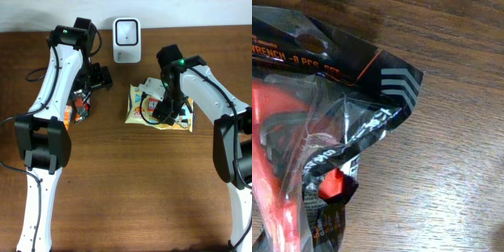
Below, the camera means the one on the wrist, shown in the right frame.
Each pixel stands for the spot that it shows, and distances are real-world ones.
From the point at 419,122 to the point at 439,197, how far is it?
4.7cm

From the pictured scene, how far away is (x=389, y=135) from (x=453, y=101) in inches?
1.31

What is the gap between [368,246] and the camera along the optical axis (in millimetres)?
174

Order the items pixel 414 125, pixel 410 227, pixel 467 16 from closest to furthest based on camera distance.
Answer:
pixel 467 16 → pixel 414 125 → pixel 410 227

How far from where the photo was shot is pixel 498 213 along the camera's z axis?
16.6 centimetres

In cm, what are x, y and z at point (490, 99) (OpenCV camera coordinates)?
(5.1, -1.2, 13.4)

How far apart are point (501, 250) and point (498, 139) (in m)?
0.08

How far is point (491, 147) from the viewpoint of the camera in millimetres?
146

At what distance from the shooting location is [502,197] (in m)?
0.16

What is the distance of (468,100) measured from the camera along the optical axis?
0.13 meters

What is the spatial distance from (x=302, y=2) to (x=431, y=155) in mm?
88

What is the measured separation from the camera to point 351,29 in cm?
11.9

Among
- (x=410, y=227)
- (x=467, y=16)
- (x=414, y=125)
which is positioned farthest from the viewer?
(x=410, y=227)

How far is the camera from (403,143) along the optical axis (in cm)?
14.3

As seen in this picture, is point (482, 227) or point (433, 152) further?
point (482, 227)

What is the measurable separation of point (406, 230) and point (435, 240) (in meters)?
0.02

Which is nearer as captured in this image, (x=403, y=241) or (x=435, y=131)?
(x=435, y=131)

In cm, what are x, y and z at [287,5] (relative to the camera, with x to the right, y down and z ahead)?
(-3.3, -4.5, 11.4)

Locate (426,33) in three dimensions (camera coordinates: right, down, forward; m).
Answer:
(0.019, -0.037, 0.120)

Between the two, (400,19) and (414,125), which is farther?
(414,125)

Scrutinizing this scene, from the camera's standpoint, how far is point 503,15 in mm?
117

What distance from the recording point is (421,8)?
11.6 centimetres

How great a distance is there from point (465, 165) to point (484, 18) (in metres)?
0.07
